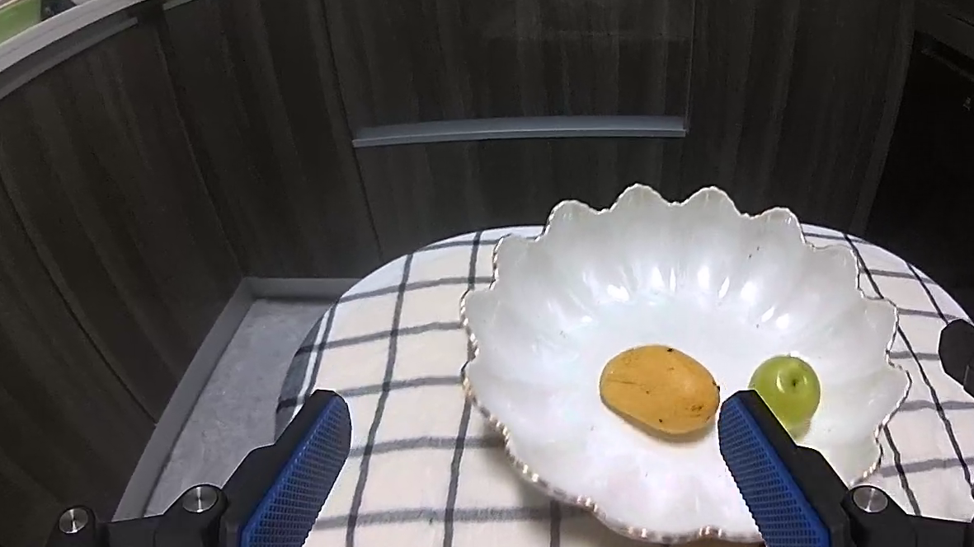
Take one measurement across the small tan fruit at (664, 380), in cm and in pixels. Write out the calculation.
Real size ≈ 5.2 cm
Opposite edges: (641, 425), (680, 351)
Size in pixels = √((680 - 641)² + (425 - 351)²) = 84 px
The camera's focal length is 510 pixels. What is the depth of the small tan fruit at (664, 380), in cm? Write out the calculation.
Distance from the camera = focal length × real size / size in pixels = 510 × 5.2 / 84 = 31.6 cm
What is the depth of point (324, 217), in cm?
97.1
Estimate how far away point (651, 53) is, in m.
0.743
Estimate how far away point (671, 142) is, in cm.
83.5
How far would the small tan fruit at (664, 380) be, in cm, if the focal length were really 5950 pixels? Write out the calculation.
Distance from the camera = focal length × real size / size in pixels = 5950 × 5.2 / 84 = 368.3 cm
